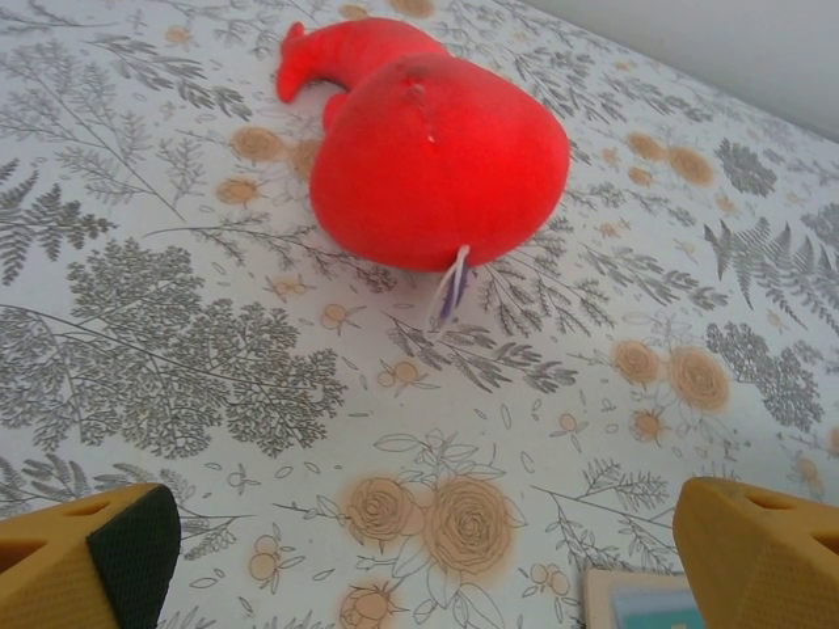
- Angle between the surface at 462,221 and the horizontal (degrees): 64°
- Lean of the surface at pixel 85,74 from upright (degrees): 90°
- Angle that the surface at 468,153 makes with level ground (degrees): 30°
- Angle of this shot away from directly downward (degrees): 32°
